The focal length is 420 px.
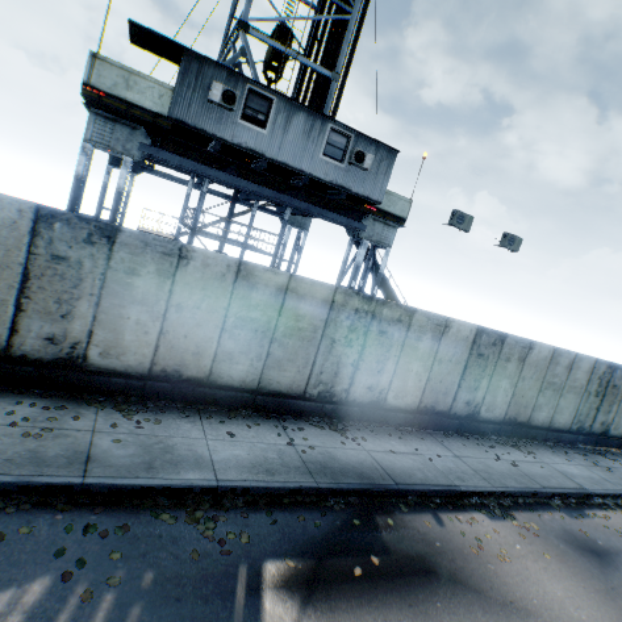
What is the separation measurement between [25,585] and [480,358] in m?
11.5

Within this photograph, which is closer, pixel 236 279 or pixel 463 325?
pixel 236 279

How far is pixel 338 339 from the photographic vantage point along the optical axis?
35.0 ft

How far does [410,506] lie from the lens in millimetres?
8338

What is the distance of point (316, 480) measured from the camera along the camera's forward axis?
798 cm

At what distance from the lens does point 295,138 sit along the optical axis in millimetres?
12587

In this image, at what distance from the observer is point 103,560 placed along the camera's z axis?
532 centimetres

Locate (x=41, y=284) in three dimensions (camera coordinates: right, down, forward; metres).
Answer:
(-4.92, -0.49, 8.17)

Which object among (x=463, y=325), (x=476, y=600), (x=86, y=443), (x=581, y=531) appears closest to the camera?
(x=476, y=600)

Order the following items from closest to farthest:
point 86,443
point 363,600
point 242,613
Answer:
point 242,613
point 363,600
point 86,443

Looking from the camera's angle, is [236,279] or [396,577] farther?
[236,279]

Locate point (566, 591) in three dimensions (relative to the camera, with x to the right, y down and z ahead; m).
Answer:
(4.43, 4.84, 7.00)

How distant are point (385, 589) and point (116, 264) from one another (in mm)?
7318

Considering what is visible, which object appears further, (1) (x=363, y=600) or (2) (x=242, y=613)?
(1) (x=363, y=600)

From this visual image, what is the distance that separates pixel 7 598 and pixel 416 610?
4.84m

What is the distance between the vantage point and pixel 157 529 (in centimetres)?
604

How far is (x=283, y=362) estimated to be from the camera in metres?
10.3

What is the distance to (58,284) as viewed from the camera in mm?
8261

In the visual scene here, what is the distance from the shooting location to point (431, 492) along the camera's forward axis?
29.2 ft

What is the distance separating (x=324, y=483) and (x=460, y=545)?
8.91 feet

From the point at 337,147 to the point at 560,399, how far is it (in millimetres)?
11678

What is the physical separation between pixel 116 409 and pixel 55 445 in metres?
1.57

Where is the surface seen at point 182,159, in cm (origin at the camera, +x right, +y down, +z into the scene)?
(-381, -455, 1295)
